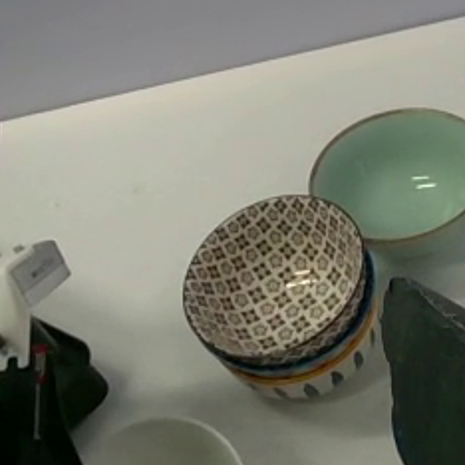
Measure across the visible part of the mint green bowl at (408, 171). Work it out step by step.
Physical size ~ 10.1 cm
Edge pixels: (354, 124), (460, 220)
Size in the image = sqrt((460 - 354)**2 + (220 - 124)**2) = 143 px
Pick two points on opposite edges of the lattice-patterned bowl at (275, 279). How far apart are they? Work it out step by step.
Physical size ~ 10.9 cm
Edge pixels: (185, 279), (362, 279)
Size in the image = 362 - 185 = 177 px
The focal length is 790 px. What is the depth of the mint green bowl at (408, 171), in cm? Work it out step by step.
Distance from the camera = focal length * physical size / size in the image = 790 * 10.1 / 143 = 55.8 cm
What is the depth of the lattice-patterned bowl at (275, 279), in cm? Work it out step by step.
Distance from the camera = focal length * physical size / size in the image = 790 * 10.9 / 177 = 48.6 cm
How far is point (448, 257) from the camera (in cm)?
53.5
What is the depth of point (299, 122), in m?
0.68
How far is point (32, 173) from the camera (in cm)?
77.5
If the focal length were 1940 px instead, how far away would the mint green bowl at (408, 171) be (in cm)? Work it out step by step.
Distance from the camera = focal length * physical size / size in the image = 1940 * 10.1 / 143 = 137.0 cm
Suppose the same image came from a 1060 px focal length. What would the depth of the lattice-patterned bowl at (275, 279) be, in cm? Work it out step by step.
Distance from the camera = focal length * physical size / size in the image = 1060 * 10.9 / 177 = 65.3 cm
